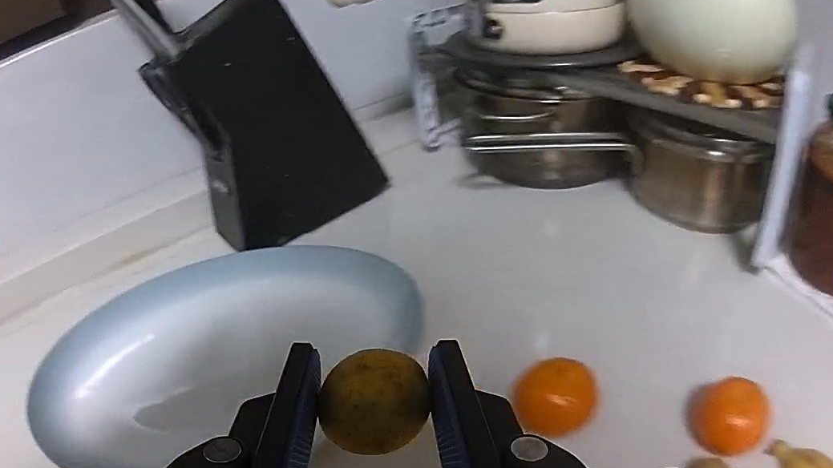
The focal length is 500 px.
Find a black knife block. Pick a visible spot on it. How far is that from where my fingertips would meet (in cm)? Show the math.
Where the fingertips would meet: pixel (377, 362), depth: about 12.9 cm
Black knife block: pixel (287, 157), depth: about 42.9 cm
Forward = object depth - fingertip depth = 42.9 - 12.9 = 30.0 cm
Right of the fingertips: about -7.7 cm
Down from the fingertips: about -9.7 cm
Total distance = sqrt(forward^2 + right^2 + down^2) = sqrt(30.0^2 + (-7.7)^2 + (-9.7)^2) = 32.5 cm
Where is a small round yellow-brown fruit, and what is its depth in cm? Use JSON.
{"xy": [372, 403], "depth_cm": 10.5}
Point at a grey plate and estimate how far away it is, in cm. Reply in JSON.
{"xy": [154, 374], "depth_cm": 33.3}
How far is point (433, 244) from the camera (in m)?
0.430
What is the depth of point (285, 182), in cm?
43.9
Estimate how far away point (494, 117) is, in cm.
45.2
